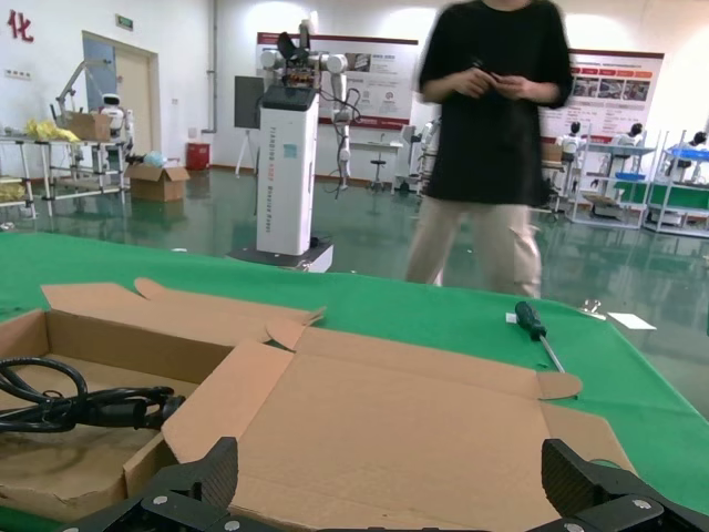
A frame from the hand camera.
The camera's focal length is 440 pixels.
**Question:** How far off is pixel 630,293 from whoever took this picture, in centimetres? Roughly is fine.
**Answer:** 328 cm

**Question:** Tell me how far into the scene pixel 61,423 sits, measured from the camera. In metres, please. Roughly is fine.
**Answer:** 0.34 m

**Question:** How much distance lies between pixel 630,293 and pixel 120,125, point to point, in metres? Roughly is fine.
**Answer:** 5.49 m

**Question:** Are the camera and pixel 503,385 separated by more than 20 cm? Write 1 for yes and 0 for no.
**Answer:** 1

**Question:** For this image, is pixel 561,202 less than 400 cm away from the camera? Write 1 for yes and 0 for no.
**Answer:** 0

